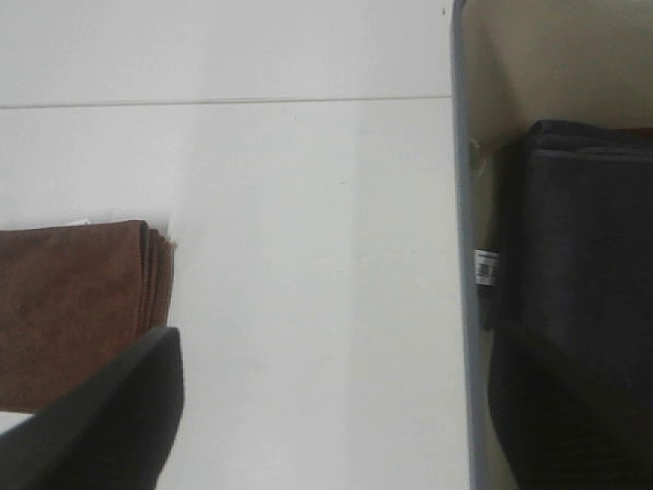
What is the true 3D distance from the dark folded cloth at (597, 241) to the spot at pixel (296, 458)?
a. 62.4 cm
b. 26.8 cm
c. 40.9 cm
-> b.
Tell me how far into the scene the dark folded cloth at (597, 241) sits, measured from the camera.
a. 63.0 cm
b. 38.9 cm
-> b.
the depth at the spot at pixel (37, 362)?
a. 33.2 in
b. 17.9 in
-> b.
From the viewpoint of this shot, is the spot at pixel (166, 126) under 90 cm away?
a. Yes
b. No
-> a.
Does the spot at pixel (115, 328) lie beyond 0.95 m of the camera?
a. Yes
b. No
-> b.
